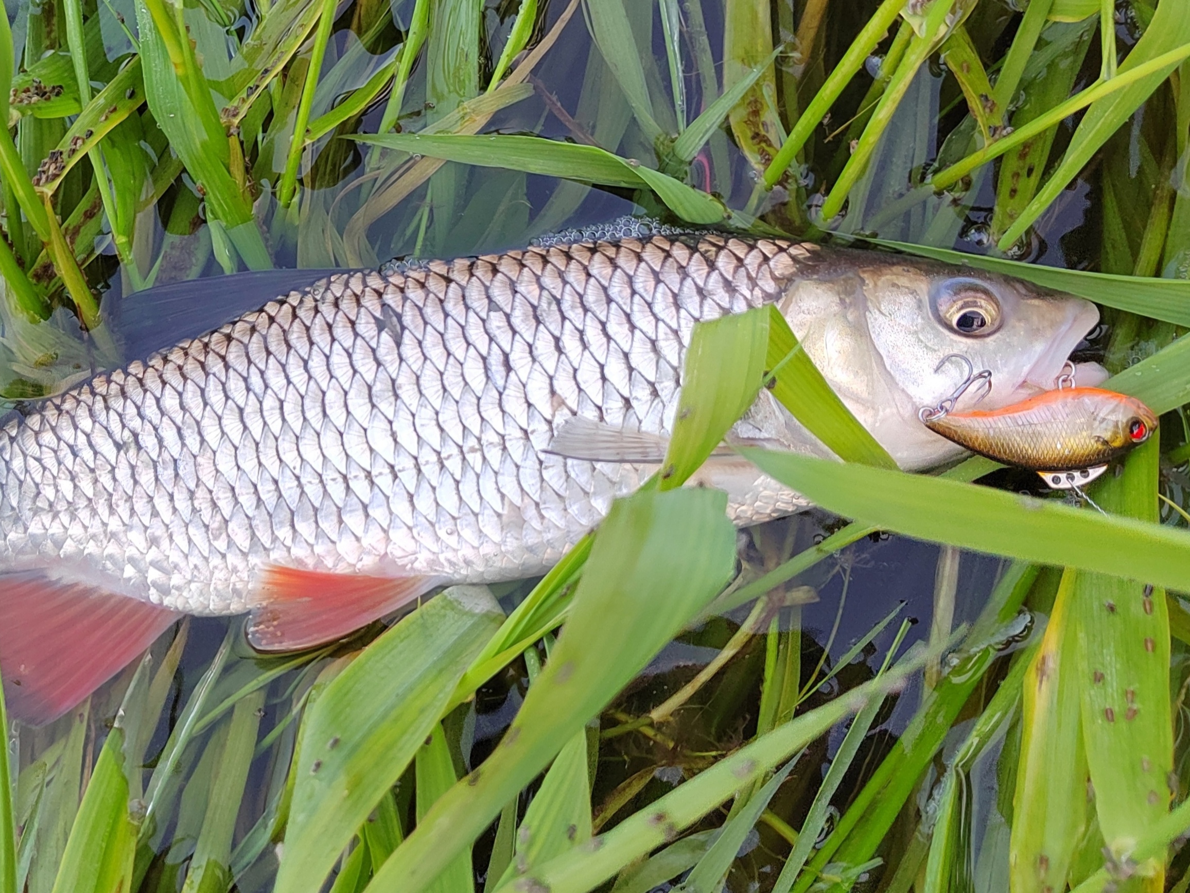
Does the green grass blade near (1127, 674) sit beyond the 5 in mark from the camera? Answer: Yes.
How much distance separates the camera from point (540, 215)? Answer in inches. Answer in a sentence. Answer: The range from the camera to point (540, 215) is 12.2 in.
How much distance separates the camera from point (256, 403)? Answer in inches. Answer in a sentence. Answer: From the lens, point (256, 403) is about 10.5 in away.
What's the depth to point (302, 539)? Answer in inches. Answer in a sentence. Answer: In camera coordinates, point (302, 539) has a depth of 10.6 in.
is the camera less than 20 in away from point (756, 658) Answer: Yes.
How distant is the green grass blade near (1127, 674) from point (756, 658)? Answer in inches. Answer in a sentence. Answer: The estimated distance from the green grass blade near (1127, 674) to point (756, 658) is 3.4 in.
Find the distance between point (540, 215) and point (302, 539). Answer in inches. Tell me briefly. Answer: Straight-line distance, point (540, 215) to point (302, 539): 4.6 in.
